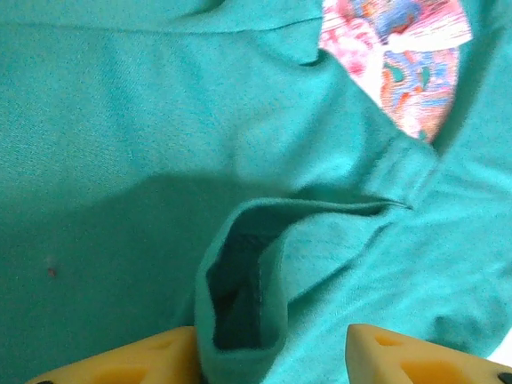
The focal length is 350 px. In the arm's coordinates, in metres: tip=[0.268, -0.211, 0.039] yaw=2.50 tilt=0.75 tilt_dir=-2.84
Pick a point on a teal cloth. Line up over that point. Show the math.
Teal cloth: at (203, 175)
Spot straight below the gripper: (256, 333)
Error right in the image ≈ -0.014 m
Error up in the image ≈ 0.049 m
Image right, in the arm's axes = (cos(yaw), sin(yaw)) = (cos(2.50), sin(2.50)) = (-0.801, 0.598)
Image up, in the arm's axes = (-sin(yaw), cos(yaw)) = (-0.598, -0.801)
Move = error right × image right + error up × image up = -0.014 × (-0.801, 0.598) + 0.049 × (-0.598, -0.801) = (-0.018, -0.048) m
Goal = tip + move = (0.268, -0.211) + (-0.018, -0.048) = (0.250, -0.259) m
Distance to move = √((-0.018)² + (-0.048)²) = 0.051 m
Lined up already (within 0.02 m)? 0.051 ≥ 0.02, so no
